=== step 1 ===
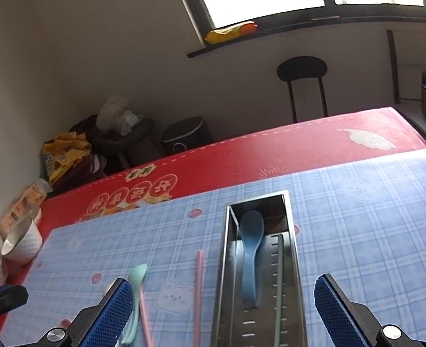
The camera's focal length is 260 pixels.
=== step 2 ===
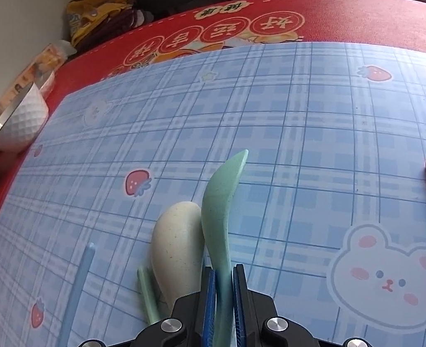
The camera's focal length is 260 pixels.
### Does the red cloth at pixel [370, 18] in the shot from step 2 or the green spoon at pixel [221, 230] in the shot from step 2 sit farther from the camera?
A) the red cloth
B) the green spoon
A) the red cloth

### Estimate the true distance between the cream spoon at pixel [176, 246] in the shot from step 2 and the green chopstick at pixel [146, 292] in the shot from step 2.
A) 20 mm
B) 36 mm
B) 36 mm

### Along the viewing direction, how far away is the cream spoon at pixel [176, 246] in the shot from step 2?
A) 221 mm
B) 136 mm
B) 136 mm

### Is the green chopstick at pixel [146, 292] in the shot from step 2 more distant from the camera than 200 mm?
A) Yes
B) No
B) No

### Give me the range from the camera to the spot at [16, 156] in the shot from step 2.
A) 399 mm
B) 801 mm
A) 399 mm

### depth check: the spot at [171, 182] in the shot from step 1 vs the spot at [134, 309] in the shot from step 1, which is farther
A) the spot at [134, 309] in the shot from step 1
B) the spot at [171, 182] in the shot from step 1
B) the spot at [171, 182] in the shot from step 1

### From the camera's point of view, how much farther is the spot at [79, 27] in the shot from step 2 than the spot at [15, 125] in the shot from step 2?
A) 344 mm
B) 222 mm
A) 344 mm

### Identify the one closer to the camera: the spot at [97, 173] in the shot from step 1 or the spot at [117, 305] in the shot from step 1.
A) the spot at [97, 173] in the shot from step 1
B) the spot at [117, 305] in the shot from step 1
B) the spot at [117, 305] in the shot from step 1

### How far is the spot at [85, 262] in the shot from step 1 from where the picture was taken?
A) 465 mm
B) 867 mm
A) 465 mm

